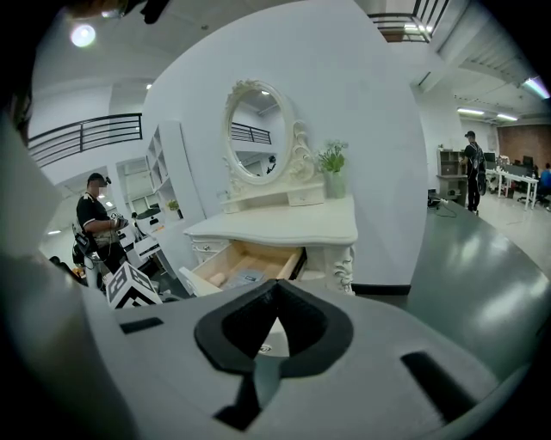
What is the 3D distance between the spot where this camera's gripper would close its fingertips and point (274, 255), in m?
0.414

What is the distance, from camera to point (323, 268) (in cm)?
36.9

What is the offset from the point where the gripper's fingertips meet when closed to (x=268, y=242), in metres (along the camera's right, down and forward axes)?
(-0.022, 0.024, 0.266)

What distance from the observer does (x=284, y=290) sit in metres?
0.090

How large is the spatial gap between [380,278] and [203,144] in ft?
5.832

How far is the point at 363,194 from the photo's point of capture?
0.586 m

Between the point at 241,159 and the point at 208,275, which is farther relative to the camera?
the point at 241,159

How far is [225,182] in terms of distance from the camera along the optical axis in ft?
3.409

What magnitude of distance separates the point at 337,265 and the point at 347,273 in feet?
0.119

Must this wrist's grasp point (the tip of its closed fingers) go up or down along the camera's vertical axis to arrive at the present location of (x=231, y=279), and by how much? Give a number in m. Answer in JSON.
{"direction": "down", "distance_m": 0.176}

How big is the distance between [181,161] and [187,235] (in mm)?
960

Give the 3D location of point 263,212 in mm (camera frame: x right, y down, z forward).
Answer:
(-74, -20, 671)

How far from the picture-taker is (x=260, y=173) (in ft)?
2.728

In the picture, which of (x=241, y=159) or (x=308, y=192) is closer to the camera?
(x=308, y=192)

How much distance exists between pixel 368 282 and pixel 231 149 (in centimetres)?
134.4

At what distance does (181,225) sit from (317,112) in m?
1.492

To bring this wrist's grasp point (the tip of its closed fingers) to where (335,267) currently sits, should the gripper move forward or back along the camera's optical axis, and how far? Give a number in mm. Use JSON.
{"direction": "forward", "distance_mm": 225}

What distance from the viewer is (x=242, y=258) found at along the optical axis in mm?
552

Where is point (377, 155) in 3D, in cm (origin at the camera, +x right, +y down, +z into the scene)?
(47.0, -29.1, 49.2)

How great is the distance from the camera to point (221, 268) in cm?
47.9

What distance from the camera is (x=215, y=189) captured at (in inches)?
44.84

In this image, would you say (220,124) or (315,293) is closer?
(315,293)

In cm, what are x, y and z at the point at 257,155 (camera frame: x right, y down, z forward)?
(-13.3, -40.4, 79.9)

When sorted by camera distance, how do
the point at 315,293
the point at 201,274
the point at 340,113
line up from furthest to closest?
the point at 340,113, the point at 201,274, the point at 315,293

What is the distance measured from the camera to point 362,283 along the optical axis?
744 millimetres

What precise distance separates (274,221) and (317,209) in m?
0.180

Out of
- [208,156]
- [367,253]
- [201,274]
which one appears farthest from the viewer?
[208,156]
